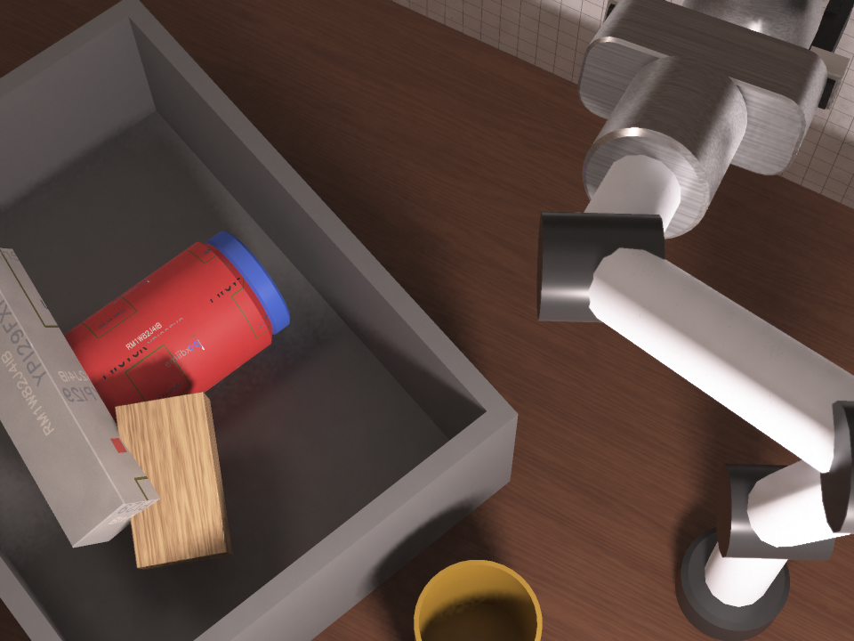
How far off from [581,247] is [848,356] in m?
0.424

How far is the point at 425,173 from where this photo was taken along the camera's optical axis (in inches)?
45.57

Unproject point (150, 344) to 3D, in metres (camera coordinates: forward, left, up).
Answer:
(1.008, 0.175, -0.015)

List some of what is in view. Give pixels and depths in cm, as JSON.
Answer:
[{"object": "block", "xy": [178, 481], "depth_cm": 96.1}]

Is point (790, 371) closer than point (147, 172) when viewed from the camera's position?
Yes

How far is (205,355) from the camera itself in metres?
1.022

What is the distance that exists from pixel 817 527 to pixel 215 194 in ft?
1.857

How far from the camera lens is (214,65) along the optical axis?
47.19 inches

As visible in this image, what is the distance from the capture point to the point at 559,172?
115.7 centimetres

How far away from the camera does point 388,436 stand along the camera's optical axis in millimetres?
1067

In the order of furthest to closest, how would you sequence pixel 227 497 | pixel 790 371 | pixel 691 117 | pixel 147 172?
pixel 147 172
pixel 227 497
pixel 691 117
pixel 790 371

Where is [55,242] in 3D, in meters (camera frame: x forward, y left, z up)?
(1.132, 0.265, 0.056)

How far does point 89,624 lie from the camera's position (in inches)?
39.94

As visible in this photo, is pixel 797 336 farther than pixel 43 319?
Yes

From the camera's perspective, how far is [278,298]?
1041 millimetres

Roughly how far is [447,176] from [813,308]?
0.909 ft

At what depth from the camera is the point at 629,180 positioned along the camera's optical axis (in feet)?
2.554

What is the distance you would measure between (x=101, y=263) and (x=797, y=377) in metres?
0.615
